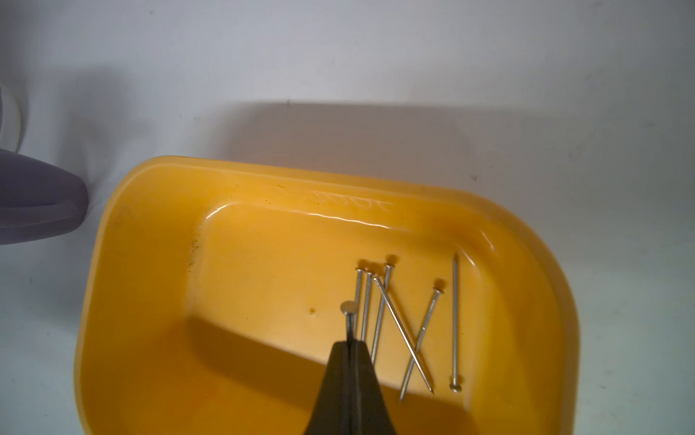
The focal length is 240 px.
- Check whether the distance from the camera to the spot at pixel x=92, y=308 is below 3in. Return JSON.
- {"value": false}
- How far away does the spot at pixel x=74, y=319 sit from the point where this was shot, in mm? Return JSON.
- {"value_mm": 236}
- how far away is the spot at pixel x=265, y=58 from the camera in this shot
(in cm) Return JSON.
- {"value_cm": 20.2}
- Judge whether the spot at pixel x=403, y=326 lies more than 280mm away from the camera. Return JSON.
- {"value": false}
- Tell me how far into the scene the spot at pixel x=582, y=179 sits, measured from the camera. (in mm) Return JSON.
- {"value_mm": 141}
